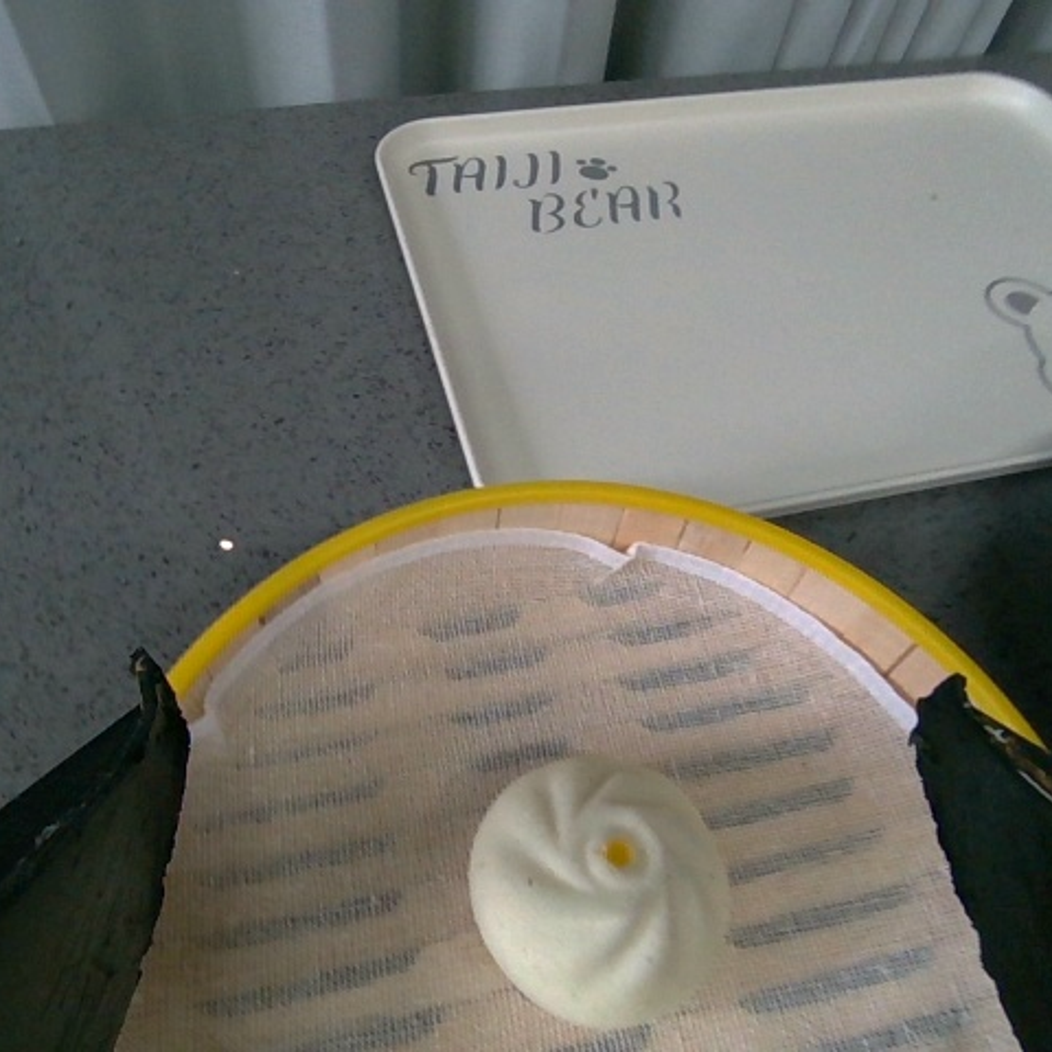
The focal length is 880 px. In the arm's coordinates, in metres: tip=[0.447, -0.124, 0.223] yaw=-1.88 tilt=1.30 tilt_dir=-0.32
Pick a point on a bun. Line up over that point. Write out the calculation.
Bun: pixel (599, 888)
Where the gripper would land: (482, 1029)
Gap right in the picture ≈ 0.022 m
Gap up in the picture ≈ 0.016 m
Picture right, in the arm's axes = (cos(yaw), sin(yaw)) = (cos(-1.88), sin(-1.88)) = (-0.304, -0.953)
Picture up, in the arm's axes = (-sin(yaw), cos(yaw)) = (0.953, -0.304)
Move = gap right × picture right + gap up × picture up = 0.022 × (-0.304, -0.953) + 0.016 × (0.953, -0.304) = (0.009, -0.026) m
New position = tip + move = (0.447, -0.124) + (0.009, -0.026) = (0.456, -0.150) m
Distance to move = √(0.009² + (-0.026)²) = 0.028 m
Lined up before moving (within 0.02 m)? 0.028 ≥ 0.02, so no
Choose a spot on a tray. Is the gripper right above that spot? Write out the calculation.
Tray: pixel (752, 288)
Where the gripper would land: (482, 1029)
Gap right in the picture ≈ 0.125 m
Gap up in the picture ≈ 0.301 m
Picture right, in the arm's axes = (cos(yaw), sin(yaw)) = (cos(-1.88), sin(-1.88)) = (-0.304, -0.953)
Picture up, in the arm's axes = (-sin(yaw), cos(yaw)) = (0.953, -0.304)
Move = gap right × picture right + gap up × picture up = 0.125 × (-0.304, -0.953) + 0.301 × (0.953, -0.304) = (0.249, -0.211) m
New position = tip + move = (0.447, -0.124) + (0.249, -0.211) = (0.696, -0.335) m
Distance to move = √(0.249² + (-0.211)²) = 0.326 m
Lined up (within 0.02 m)? 0.326 ≥ 0.02, so no
